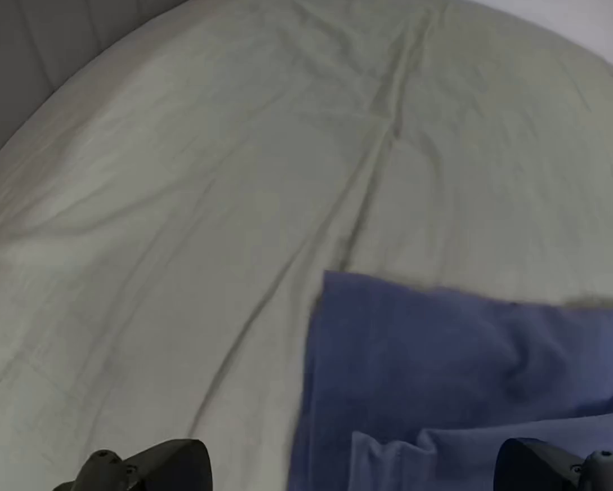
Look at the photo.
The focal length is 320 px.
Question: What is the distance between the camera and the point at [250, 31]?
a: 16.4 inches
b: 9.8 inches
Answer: a

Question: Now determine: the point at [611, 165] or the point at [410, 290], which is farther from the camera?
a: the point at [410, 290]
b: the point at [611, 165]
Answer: b

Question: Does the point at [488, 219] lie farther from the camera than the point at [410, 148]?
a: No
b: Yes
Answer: a

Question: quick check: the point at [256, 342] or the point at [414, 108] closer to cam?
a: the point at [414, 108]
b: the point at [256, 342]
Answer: b

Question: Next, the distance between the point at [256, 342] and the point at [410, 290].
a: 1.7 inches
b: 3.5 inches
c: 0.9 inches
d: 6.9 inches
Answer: b

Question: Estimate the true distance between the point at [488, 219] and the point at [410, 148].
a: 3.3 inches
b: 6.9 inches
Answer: a

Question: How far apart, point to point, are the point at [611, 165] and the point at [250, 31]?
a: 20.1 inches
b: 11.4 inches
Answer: a

